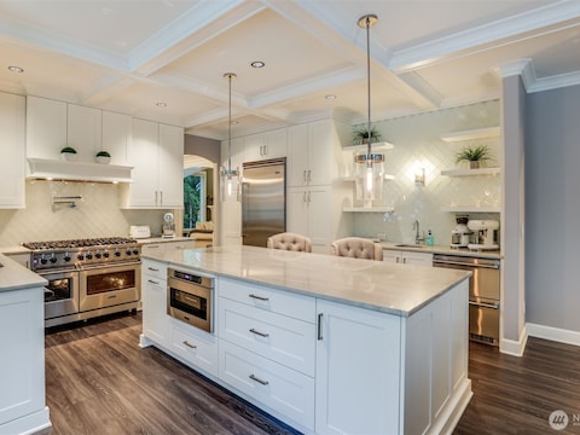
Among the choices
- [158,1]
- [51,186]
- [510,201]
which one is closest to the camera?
[158,1]

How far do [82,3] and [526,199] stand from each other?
14.7 ft

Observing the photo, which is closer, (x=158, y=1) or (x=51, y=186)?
(x=158, y=1)

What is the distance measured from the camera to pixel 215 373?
2494 mm

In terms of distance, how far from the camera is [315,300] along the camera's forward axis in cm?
191

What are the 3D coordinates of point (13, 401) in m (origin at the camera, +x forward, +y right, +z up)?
(1.90, -1.63, -1.09)

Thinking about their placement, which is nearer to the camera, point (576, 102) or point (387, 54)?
point (387, 54)

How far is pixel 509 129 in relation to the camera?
3.51 meters

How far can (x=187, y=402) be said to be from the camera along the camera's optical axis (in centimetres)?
234

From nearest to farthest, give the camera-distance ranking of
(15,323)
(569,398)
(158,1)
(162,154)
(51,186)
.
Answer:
(15,323)
(158,1)
(569,398)
(51,186)
(162,154)

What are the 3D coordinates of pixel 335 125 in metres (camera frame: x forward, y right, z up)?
(4.86, 0.59, 1.27)

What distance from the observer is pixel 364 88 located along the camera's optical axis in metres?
3.92

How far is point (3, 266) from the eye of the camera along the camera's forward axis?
2.52 meters

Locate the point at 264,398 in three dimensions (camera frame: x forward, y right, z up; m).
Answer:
(2.18, -0.17, -1.14)

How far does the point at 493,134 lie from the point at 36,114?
5086mm

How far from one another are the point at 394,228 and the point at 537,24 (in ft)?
9.06

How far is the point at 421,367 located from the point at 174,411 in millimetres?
1570

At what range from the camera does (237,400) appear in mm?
2396

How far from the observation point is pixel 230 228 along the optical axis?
5977mm

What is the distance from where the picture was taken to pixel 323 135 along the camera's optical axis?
4.83 meters

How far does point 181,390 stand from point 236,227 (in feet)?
11.7

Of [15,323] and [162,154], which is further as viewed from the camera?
[162,154]

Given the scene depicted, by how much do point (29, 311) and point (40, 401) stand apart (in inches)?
22.4
